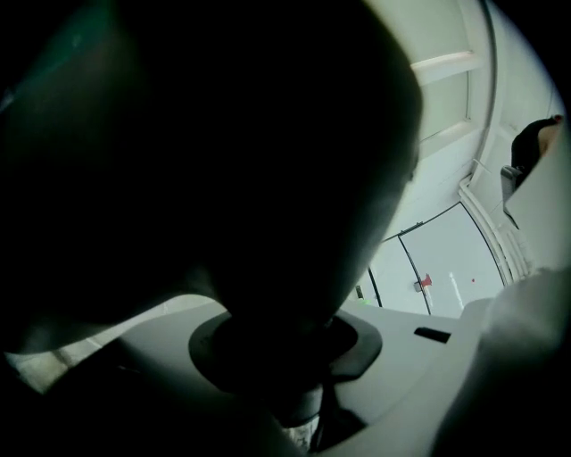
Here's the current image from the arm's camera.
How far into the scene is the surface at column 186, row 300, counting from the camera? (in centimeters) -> 32cm
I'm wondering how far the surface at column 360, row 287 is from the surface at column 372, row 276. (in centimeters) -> 121cm
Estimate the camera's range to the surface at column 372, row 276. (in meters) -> 1.29m
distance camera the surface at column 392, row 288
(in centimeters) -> 187cm
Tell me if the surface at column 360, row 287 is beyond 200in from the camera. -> no
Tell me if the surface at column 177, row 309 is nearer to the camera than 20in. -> yes
